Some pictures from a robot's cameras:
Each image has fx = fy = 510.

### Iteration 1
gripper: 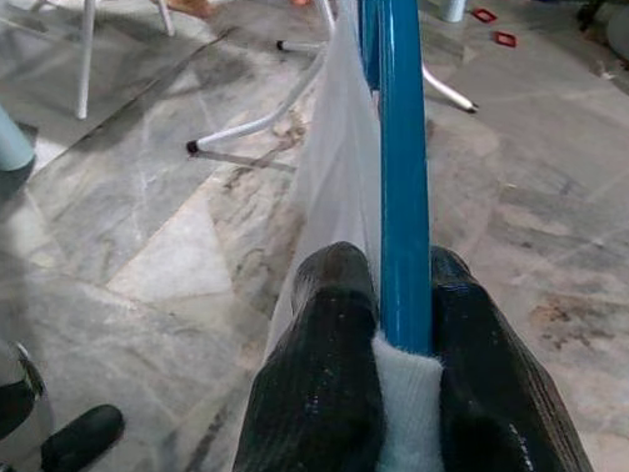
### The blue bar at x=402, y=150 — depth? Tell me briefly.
I'd say 0.073m.


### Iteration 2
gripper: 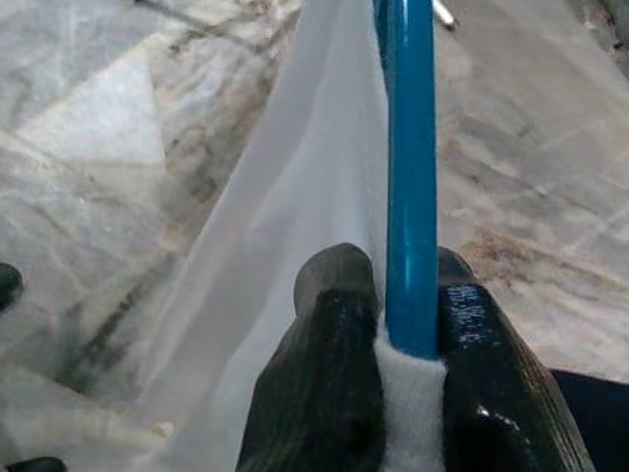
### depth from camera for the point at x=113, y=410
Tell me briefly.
Somewhere near 0.759m.


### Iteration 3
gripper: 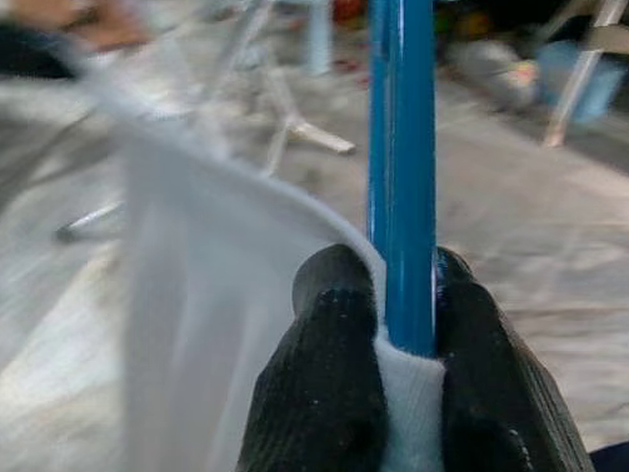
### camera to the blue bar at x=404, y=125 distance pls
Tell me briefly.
Depth: 0.074m.

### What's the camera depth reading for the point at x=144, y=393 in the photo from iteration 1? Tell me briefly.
Roughly 0.896m.

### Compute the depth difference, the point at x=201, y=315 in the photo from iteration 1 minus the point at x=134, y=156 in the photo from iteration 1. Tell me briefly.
Depth difference is -0.224m.

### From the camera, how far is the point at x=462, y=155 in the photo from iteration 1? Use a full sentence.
The point at x=462, y=155 in the photo from iteration 1 sits about 1.335m away.

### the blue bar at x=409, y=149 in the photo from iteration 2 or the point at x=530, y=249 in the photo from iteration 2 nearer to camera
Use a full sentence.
That would be the blue bar at x=409, y=149 in the photo from iteration 2.

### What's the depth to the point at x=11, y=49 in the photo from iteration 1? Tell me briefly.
Roughly 1.397m.

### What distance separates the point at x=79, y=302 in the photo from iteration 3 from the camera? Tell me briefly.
The depth is 1.046m.

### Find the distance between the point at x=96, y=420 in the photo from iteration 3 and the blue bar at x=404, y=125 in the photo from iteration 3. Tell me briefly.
approx 0.962m

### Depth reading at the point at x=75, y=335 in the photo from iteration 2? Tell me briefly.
It's 0.790m away.

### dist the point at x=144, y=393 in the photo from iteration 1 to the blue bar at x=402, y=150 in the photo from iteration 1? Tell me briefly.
Estimated: 0.923m.

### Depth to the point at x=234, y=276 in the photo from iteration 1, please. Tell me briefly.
Roughly 1.045m.

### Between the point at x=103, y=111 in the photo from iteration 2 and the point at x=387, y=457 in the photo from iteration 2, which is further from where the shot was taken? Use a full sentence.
That would be the point at x=103, y=111 in the photo from iteration 2.

